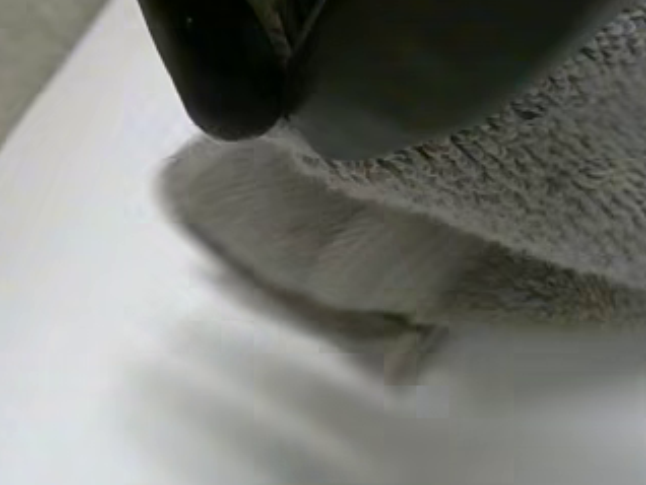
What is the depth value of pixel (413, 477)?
24.7 centimeters

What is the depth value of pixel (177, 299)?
37.5 centimeters

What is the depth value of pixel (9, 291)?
49.8 centimeters

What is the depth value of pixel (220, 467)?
29.7 centimeters

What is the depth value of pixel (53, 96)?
66.8 centimeters

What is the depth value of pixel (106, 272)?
43.0 centimeters

